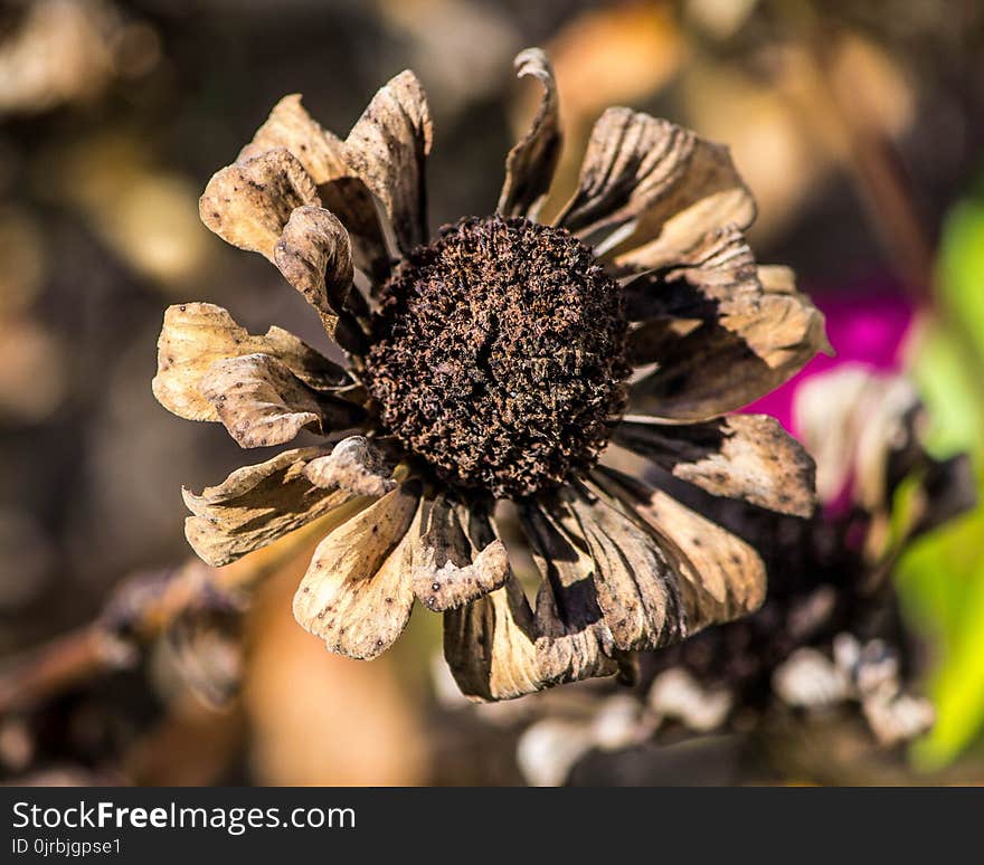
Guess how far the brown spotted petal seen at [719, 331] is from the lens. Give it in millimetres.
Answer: 138 millimeters
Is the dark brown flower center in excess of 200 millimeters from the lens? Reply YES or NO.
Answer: NO
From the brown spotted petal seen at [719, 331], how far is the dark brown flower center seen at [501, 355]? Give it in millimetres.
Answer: 19 millimeters
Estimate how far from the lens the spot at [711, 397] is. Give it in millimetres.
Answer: 139 millimeters
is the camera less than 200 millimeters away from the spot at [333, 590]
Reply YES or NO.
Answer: YES
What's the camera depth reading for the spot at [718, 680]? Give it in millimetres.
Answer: 163 millimeters
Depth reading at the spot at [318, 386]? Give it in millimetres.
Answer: 131 millimeters
